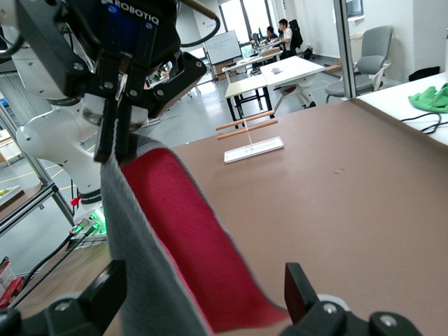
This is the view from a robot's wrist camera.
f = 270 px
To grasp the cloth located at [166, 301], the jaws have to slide left.
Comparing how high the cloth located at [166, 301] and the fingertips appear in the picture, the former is lower.
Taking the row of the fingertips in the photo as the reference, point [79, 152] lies above it.
